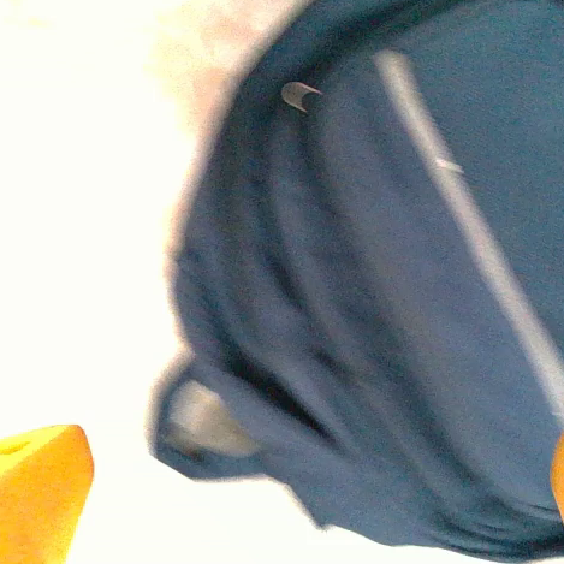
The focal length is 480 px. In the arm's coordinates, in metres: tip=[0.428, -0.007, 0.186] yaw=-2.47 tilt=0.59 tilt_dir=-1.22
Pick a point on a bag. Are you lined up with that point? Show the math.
Bag: at (439, 272)
Where the gripper would land: (260, 378)
Offset right in the image ≈ 0.068 m
Offset up in the image ≈ 0.048 m
Image right, in the arm's axes = (cos(yaw), sin(yaw)) = (cos(-2.47), sin(-2.47)) = (-0.783, -0.622)
Image up, in the arm's axes = (-sin(yaw), cos(yaw)) = (0.622, -0.783)
Move = offset right × image right + offset up × image up = 0.068 × (-0.783, -0.622) + 0.048 × (0.622, -0.783) = (-0.023, -0.080) m
Goal = tip + move = (0.428, -0.007) + (-0.023, -0.080) = (0.405, -0.087) m
Distance to move = √((-0.023)² + (-0.080)²) = 0.083 m
Lined up (within 0.02 m)? 0.083 ≥ 0.02, so no
